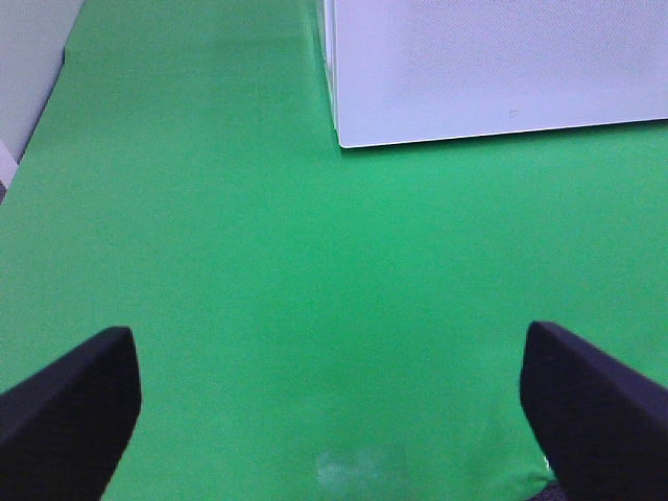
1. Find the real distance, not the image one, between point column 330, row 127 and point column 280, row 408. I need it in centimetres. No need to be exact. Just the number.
32
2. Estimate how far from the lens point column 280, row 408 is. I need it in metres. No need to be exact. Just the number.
0.37
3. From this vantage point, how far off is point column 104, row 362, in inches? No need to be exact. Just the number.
4
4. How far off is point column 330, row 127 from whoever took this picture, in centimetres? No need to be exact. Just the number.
57
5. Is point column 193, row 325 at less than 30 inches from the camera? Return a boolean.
true
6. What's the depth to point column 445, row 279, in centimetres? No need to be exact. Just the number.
43
